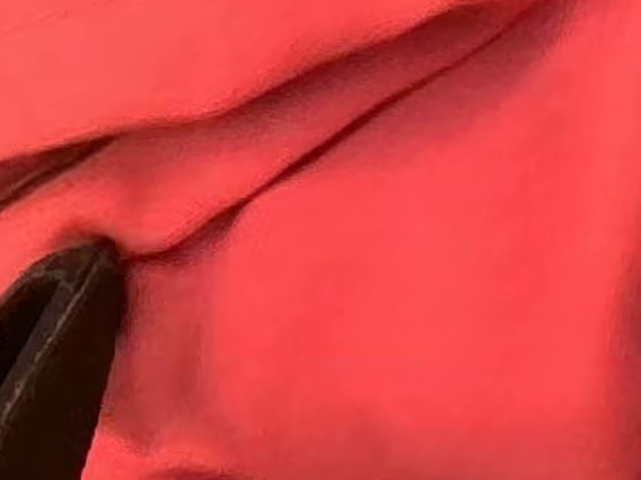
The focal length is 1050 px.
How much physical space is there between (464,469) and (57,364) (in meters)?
0.040

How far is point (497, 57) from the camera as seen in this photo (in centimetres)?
9.2

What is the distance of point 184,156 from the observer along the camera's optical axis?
103 millimetres

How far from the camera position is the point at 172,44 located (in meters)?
0.095

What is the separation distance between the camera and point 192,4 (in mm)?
94

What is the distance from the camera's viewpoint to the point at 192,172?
0.104m

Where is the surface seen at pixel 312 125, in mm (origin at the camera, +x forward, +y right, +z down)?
(98, 0, -10)

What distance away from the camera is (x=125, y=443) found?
0.114 meters

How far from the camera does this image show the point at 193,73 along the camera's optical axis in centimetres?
9.5

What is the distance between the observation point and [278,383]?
10.1 centimetres

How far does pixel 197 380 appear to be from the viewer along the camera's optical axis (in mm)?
107

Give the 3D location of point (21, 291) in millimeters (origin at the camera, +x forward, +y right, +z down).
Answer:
(105, -29, 5)

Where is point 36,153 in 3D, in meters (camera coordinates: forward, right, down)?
(0.108, -0.028, -0.008)
